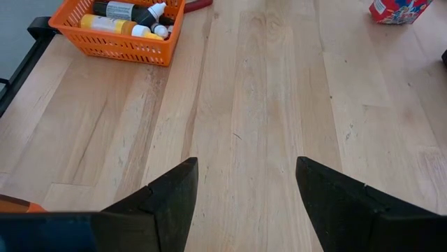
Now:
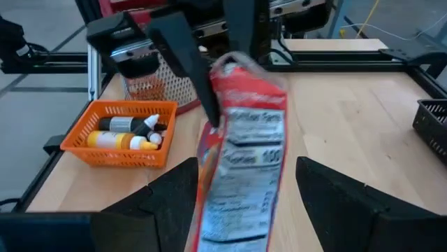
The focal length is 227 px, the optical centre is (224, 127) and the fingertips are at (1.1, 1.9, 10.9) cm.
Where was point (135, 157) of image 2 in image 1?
[137, 49]
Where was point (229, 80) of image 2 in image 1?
out of view
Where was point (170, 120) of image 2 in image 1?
[179, 12]
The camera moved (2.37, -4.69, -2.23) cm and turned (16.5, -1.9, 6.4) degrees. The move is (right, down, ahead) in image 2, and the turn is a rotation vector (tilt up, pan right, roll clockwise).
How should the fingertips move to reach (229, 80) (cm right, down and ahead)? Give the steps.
In image 1: out of view, so can't triangulate
Estimated depth ≈ 9.7 cm
Right of the camera = (x − centre x) × depth ÷ focal length = (229 − 224) × 9.7 ÷ 227 = 0.2 cm
Down from the camera = (y − centre y) × depth ÷ focal length = (80 − 127) × 9.7 ÷ 227 = -2.0 cm
Offset = (right, down, depth) − fingertips = (0.2, -2.0, 9.7) − (1.1, 1.9, 10.9) = (-0.9, -3.9, -1.2) cm
Between the fingers? no
